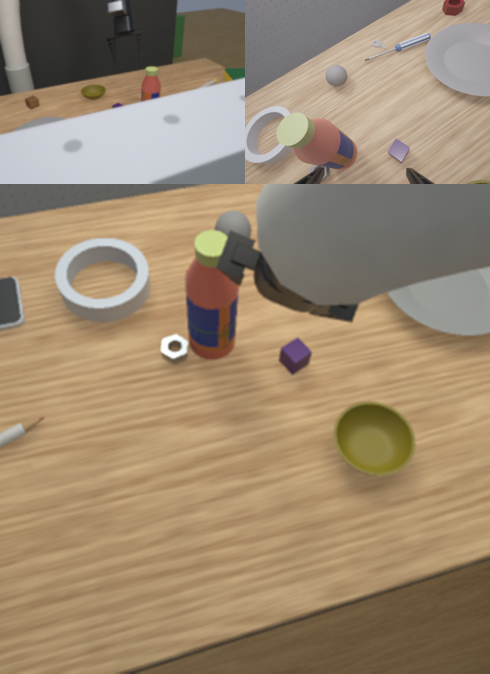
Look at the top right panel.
Depth of the block at <398, 150> from the viewer? No need to be exact. Reply in plain English. -> The z-distance from the camera to the block at <398, 150> is 9 in.
Seen from the camera, which is farther off, point <448, 22> or point <487, 167>? Reply in plain English. -> For point <448, 22> versus point <487, 167>, the deeper object is point <448, 22>.
what is the distance from camera to the nut at <453, 9> minus the distance to the bottle at <317, 141>
No need to be exact. Reply in plain English. -> The distance from the camera to the nut at <453, 9> exceeds that to the bottle at <317, 141> by 8 in.
Are the camera and the key at <378, 44> separated by more than 25 in? -> no
What's the z-distance of point <405, 37> from the camera? No need to be exact. Reply in plain English. -> Measured from the camera, point <405, 37> is 14 in away.
How far into the scene is the plate at <462, 57>, counting from the camera? No need to be exact. Reply in plain English. -> Seen from the camera, the plate at <462, 57> lies at a depth of 12 in.
Can you tell me whether point <256, 130> or point <449, 133> is closer to the camera? Reply in plain English. -> Looking at point <256, 130> and point <449, 133>, what sits nearer the lens is point <449, 133>.
Need depth of the ball at <336, 75> from the camera. No need to be exact. Reply in plain English. -> From the viewpoint of this photo, the ball at <336, 75> is 12 in away.
